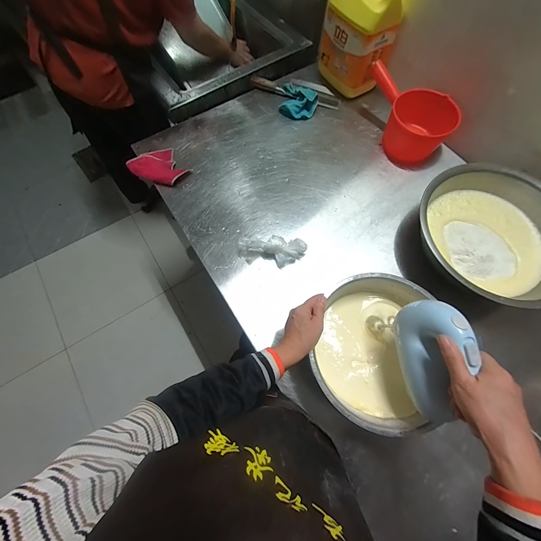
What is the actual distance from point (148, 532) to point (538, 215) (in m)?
0.859

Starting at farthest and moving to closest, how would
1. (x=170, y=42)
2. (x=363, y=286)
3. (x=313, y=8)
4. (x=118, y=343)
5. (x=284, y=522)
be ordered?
(x=118, y=343)
(x=170, y=42)
(x=313, y=8)
(x=363, y=286)
(x=284, y=522)

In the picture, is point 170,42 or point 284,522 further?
point 170,42

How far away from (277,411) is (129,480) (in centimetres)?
23.6

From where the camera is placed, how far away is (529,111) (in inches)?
21.79

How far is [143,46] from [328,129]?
68.3cm

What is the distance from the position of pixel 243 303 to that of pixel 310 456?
0.313m

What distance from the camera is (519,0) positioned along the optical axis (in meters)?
0.504

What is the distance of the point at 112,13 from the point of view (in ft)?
2.212

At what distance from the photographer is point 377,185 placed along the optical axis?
691 millimetres

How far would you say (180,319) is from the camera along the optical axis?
1.331m

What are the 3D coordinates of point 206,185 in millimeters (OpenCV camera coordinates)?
(-181, -240, 693)

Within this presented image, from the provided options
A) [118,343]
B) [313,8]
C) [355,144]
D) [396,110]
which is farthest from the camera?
[118,343]

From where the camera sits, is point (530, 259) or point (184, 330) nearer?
point (530, 259)

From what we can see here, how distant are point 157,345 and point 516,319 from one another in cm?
140.7

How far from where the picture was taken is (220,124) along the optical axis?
2.548 feet

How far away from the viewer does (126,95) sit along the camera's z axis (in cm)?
84.9

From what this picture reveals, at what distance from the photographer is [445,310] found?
34.3 centimetres

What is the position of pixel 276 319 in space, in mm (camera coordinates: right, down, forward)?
(15, 115, 571)

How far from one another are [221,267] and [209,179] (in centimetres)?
27.9

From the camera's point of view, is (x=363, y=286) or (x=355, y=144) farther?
(x=355, y=144)

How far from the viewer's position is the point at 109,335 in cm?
127.9

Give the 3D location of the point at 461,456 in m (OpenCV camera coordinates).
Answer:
(0.364, 0.354, 0.467)
